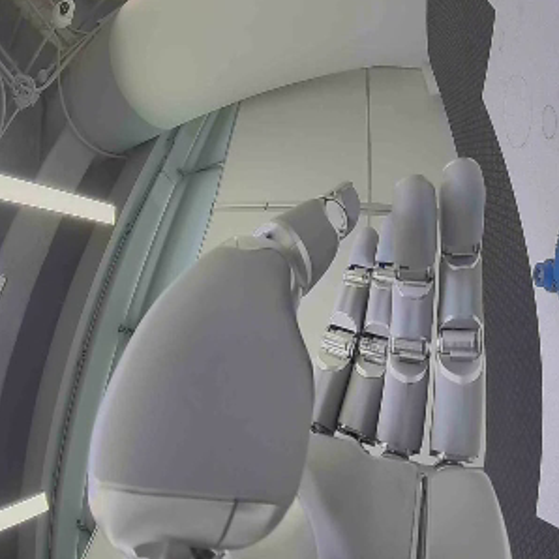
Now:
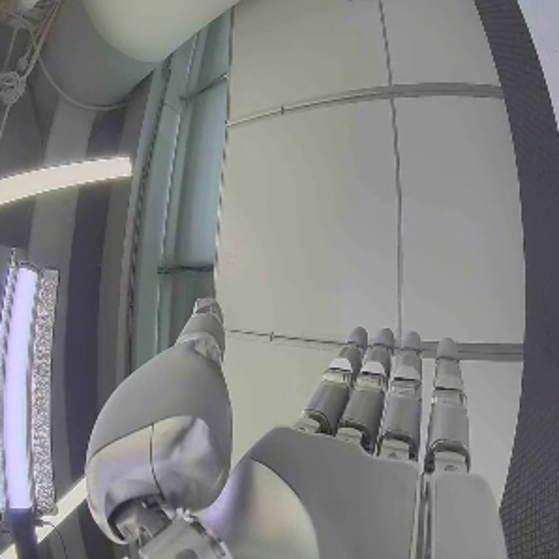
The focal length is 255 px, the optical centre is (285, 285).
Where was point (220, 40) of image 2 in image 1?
[224, 130]
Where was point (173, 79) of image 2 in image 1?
[175, 151]
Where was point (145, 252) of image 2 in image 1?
[110, 304]
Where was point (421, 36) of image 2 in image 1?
[404, 161]
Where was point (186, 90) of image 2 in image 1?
[185, 166]
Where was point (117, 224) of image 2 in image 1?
[89, 267]
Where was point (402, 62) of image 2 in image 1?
[384, 183]
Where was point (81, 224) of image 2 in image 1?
[56, 253]
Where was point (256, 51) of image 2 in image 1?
[252, 146]
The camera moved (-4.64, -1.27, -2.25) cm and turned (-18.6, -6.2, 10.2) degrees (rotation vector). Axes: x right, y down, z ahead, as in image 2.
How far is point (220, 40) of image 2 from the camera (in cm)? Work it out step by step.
In image 1: (224, 130)
Lens distortion: too large to triangulate
Depth by eye ≈ 175.8 cm
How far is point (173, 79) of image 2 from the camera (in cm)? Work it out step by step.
In image 1: (175, 151)
Lens distortion: too large to triangulate
Depth by eye ≈ 181.3 cm
